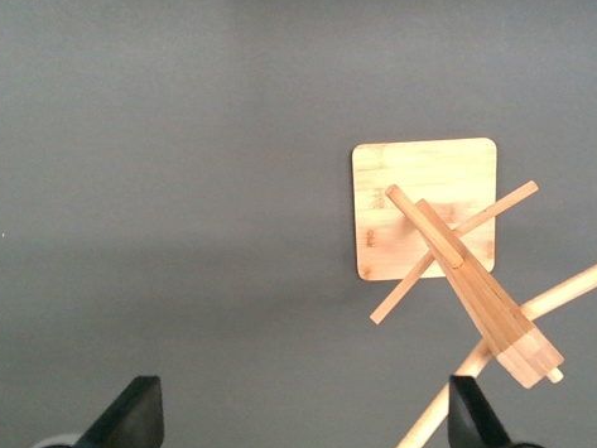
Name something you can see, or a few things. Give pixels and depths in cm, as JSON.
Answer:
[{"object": "wooden peg rack", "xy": [465, 269], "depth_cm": 33.2}]

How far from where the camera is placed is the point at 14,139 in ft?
1.908

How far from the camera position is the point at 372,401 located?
0.626 m

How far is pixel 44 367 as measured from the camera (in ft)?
2.117

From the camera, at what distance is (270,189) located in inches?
22.58

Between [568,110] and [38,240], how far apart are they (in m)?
0.641

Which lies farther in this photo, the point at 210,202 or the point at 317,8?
the point at 210,202

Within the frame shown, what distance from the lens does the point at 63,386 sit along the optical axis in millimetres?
650

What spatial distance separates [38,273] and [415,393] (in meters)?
0.495

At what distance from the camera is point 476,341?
599 millimetres

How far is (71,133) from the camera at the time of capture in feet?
1.887

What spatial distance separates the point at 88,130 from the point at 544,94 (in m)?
0.519

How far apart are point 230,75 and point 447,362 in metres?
0.436

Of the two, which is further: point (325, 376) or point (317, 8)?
point (325, 376)

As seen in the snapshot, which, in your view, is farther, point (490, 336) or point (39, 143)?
point (39, 143)

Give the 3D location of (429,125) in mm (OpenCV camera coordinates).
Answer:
(149, -112, 544)

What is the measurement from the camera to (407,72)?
53.4 centimetres

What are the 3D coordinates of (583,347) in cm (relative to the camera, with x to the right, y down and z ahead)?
(35.9, 15.6, 59.2)
